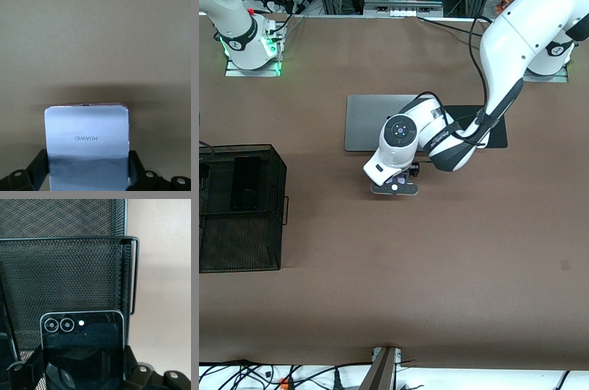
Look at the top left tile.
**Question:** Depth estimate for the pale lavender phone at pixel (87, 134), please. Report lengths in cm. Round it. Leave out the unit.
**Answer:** 14

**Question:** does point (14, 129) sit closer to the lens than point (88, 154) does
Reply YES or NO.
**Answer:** NO

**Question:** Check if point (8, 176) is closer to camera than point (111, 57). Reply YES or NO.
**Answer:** YES

